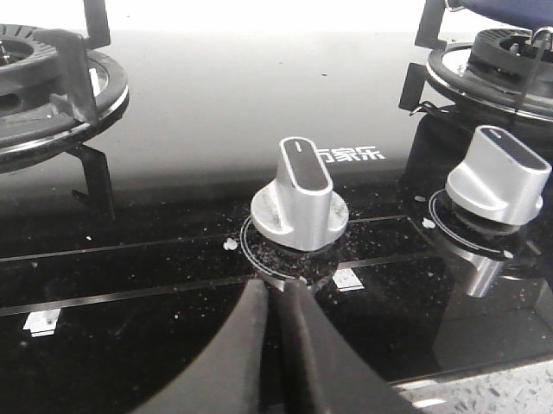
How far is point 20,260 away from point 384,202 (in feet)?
0.55

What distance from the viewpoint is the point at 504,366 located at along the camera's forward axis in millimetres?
147

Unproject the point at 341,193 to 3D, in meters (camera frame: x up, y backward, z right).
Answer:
(-0.002, -0.224, 0.034)

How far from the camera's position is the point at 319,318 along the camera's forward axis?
3.59 inches

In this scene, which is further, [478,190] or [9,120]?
[9,120]

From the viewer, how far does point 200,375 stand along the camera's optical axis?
70 mm

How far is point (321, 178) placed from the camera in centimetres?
16.6

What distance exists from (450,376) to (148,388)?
0.321 ft

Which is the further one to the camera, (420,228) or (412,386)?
(420,228)

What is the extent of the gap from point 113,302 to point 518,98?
12.38 inches

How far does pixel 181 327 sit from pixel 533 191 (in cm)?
15.4

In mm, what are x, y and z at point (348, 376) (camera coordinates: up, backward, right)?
(-31, -71, 12)

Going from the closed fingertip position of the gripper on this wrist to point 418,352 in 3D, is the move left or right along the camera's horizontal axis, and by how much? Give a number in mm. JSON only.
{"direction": "right", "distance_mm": 50}

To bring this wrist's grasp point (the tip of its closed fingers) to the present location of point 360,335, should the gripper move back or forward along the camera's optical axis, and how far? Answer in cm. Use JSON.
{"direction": "forward", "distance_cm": 3.7}

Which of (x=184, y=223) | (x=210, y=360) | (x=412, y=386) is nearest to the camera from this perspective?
(x=210, y=360)

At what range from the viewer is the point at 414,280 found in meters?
0.18

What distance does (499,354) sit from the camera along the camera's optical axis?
0.495 ft

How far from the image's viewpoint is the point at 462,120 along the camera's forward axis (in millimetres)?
311

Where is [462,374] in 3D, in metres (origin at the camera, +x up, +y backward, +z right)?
(-0.062, -0.143, 0.062)

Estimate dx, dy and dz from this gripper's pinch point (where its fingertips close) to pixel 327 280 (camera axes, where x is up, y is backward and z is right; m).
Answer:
(-0.004, -0.057, 0.021)

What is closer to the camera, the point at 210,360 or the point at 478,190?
the point at 210,360

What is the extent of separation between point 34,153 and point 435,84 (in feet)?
1.01

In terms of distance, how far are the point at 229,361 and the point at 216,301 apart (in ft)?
0.29

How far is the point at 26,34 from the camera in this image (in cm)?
30.6

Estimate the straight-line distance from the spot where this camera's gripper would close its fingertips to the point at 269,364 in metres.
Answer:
0.04

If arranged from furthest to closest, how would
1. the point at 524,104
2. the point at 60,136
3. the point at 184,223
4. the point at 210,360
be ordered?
the point at 524,104
the point at 60,136
the point at 184,223
the point at 210,360

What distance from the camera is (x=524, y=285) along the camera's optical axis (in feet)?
0.59
